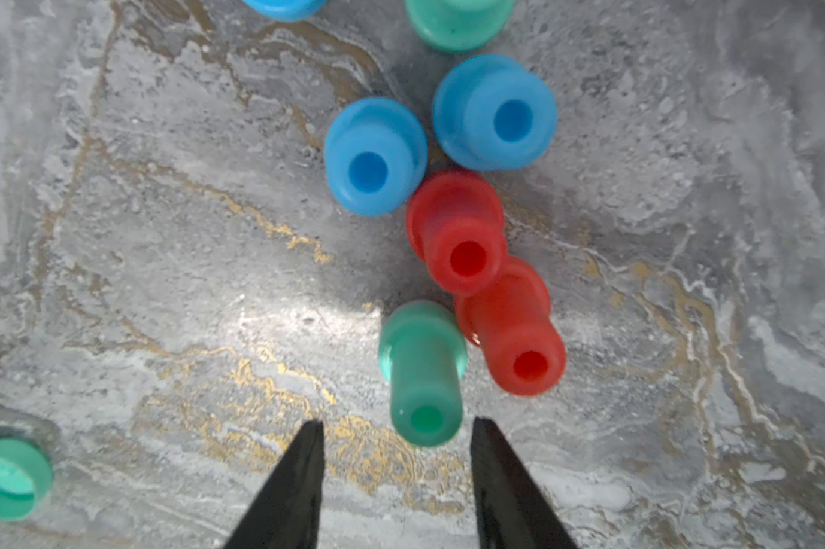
Query: tool tip to the red cap @ (453, 222), in tool frame
Result: 0.010 m right / 0.049 m up / 0.013 m forward
Query: tool tip to the blue cap @ (493, 105), in tool frame
Result: 0.016 m right / 0.071 m up / 0.013 m forward
Query: tool tip to the green cap @ (6, 479), in tool frame
Result: 0.140 m left / 0.054 m down / 0.025 m forward
